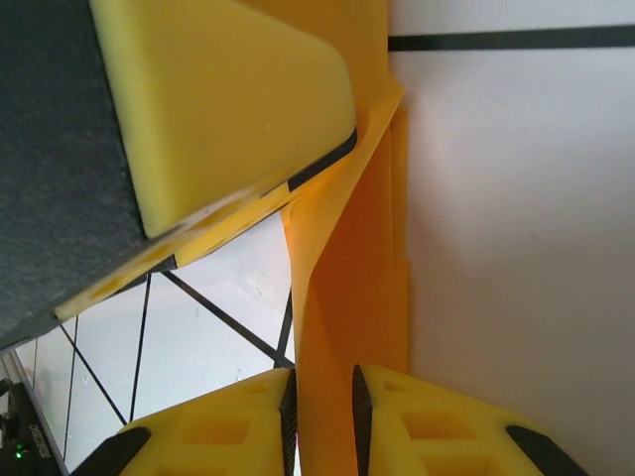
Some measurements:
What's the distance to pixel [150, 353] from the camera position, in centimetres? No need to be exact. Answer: About 20cm.
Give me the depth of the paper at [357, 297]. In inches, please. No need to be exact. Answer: About 4in.
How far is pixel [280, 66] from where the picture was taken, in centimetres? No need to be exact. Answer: About 6cm.
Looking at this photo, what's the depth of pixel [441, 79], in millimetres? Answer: About 92mm.
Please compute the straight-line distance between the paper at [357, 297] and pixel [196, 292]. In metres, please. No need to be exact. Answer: About 0.09m.
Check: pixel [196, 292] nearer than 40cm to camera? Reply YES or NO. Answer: YES.
